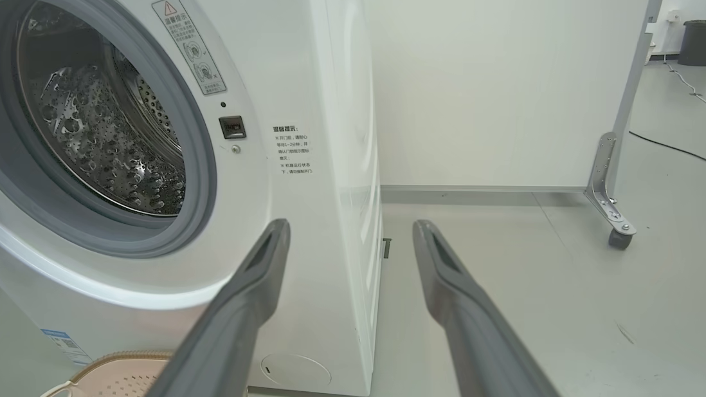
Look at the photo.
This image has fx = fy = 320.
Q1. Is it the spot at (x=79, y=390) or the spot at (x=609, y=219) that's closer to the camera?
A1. The spot at (x=79, y=390).

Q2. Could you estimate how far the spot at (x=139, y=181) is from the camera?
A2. ~56.4 centimetres.

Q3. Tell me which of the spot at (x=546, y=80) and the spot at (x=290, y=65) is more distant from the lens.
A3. The spot at (x=546, y=80).

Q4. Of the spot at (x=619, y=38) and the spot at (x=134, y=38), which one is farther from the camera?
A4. The spot at (x=619, y=38).

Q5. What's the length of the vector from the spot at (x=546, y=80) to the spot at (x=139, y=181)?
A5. ~87.3 centimetres.

